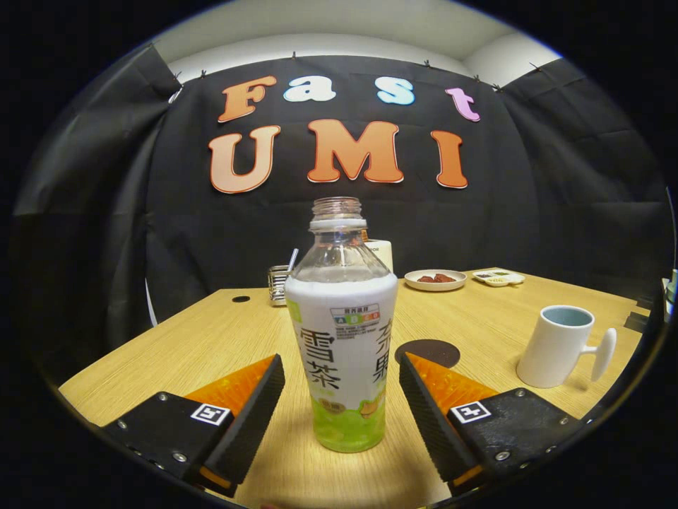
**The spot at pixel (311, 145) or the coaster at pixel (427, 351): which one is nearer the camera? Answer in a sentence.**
Measured from the camera, the closer of the spot at pixel (311, 145) and the coaster at pixel (427, 351) is the coaster at pixel (427, 351).

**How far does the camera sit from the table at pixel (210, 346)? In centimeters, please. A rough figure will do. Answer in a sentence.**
The distance between the lens and the table at pixel (210, 346) is 31 cm.

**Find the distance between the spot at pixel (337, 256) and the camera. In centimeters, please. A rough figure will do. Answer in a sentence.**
The range from the camera to the spot at pixel (337, 256) is 11 cm.

